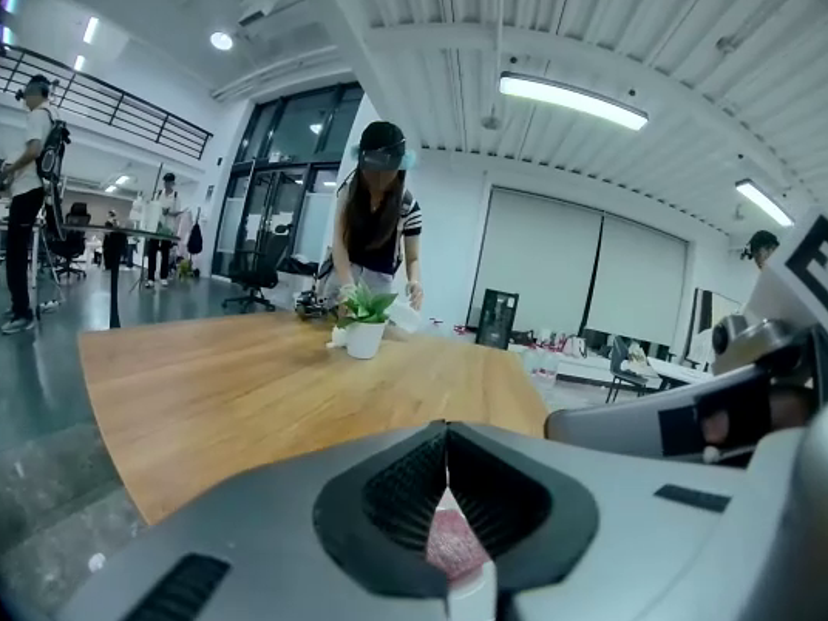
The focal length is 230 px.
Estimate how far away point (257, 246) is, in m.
4.147
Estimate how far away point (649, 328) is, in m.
3.135
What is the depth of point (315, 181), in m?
3.991
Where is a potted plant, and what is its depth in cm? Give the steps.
Location: (365, 309)
Edge pixels: (342, 315), (383, 328)
Size in pixels = √((383 - 342)² + (328 - 315)²) = 43 px
True size ≈ 11.4 cm
Depth = focal length · true size / size in pixels = 230 · 11.4 / 43 = 61.0 cm
